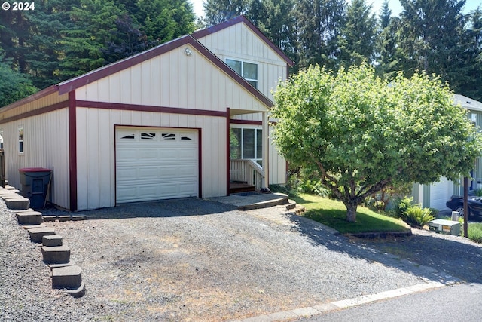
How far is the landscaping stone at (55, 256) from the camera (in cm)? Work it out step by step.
Endpoints: (42, 255), (70, 254)
Real size ≈ 38.1 cm
Size in pixels = sqrt((70 - 42)^2 + (255 - 254)^2) = 28 px
Focal length ≈ 380 px
Depth = focal length * real size / size in pixels = 380 * 38.1 / 28 = 517.1 cm
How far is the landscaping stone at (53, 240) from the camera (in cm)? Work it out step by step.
Endpoints: (42, 240), (62, 240)
Real size ≈ 29.7 cm
Size in pixels = 62 - 42 = 20 px
Depth = focal length * real size / size in pixels = 380 * 29.7 / 20 = 564.3 cm
